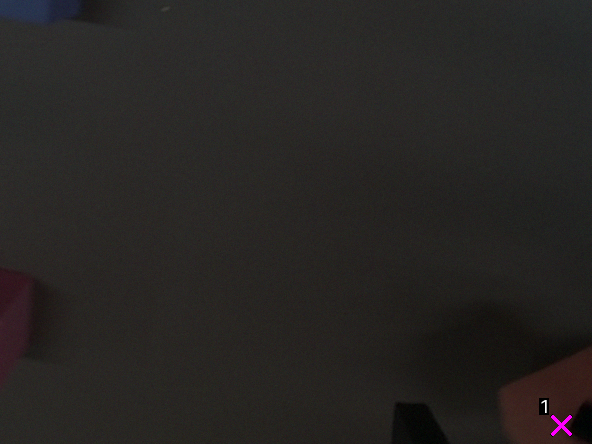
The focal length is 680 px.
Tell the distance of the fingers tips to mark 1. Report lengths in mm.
about 299 millimeters

